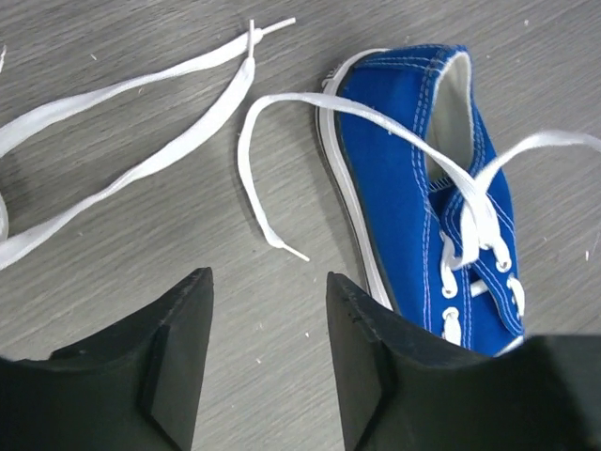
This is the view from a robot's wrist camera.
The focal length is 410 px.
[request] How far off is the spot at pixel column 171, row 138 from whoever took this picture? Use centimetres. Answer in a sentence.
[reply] Seen from the camera, the spot at pixel column 171, row 138 lies at a depth of 20.4 cm.
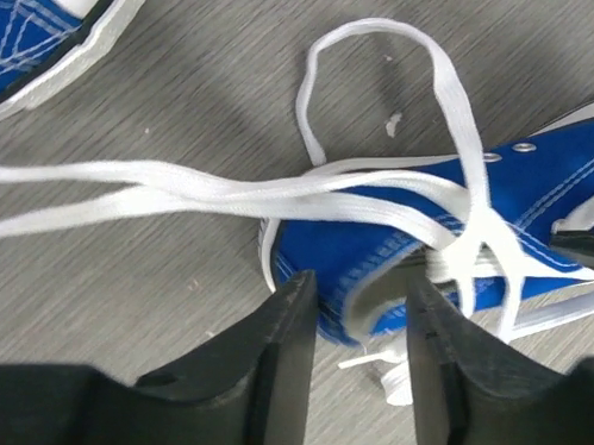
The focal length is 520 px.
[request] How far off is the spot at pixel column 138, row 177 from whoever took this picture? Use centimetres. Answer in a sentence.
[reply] Seen from the camera, the spot at pixel column 138, row 177 lies at a depth of 19.3 cm.
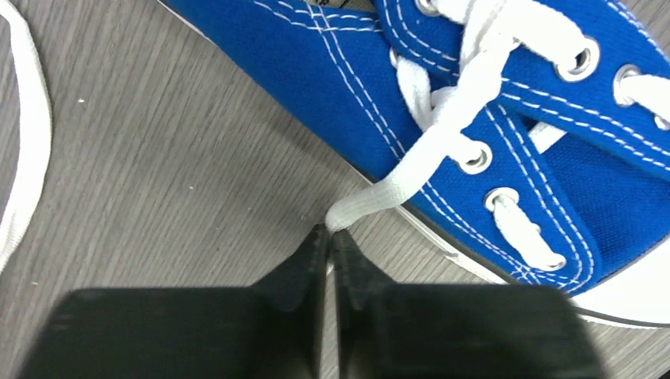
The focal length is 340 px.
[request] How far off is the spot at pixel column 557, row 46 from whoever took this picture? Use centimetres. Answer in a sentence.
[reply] Seen from the camera, the spot at pixel column 557, row 46 lies at a depth of 7.3 cm.
